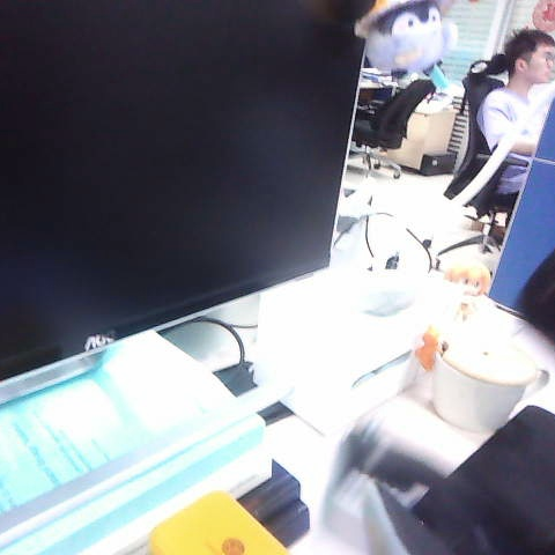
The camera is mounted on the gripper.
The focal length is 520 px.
Question: How far is the monitor at column 65, row 172 displaced sideways from the gripper fingers, in inches?
Answer: left 3.2 in

Question: Report the distance the monitor at column 65, row 172 lies ahead of the fingertips along the gripper's heading. (in inches)
Answer: 9.4 in

